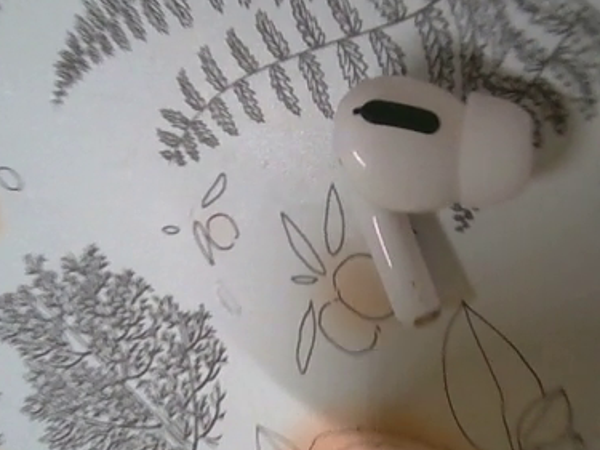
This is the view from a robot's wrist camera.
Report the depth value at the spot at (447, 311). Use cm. 8.7 centimeters
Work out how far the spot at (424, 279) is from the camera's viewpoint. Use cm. 8.6 centimeters
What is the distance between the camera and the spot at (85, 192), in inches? 4.2 inches
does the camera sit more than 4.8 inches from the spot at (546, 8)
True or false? False
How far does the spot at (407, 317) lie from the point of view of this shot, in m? 0.089 meters
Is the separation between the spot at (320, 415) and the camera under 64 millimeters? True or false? False
